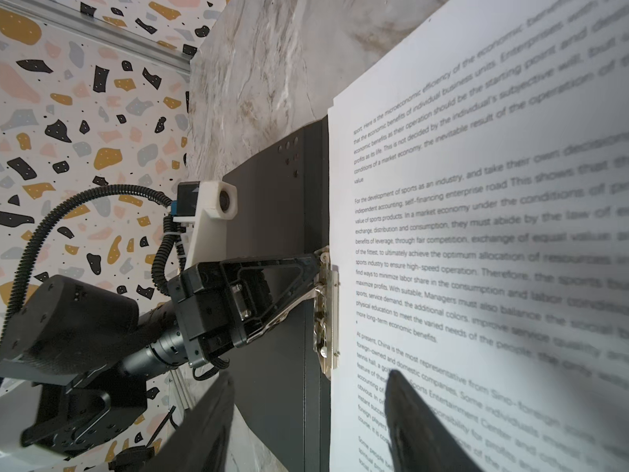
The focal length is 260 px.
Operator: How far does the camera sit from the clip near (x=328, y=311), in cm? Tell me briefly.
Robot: Somewhere near 20.9 cm.
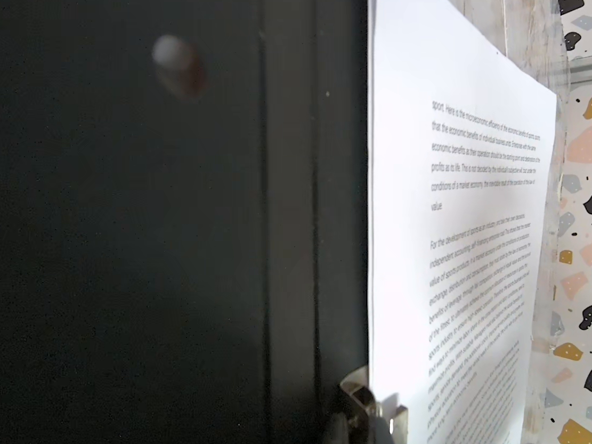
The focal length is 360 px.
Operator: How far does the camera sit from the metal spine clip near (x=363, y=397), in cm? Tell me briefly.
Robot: Somewhere near 9.9 cm.
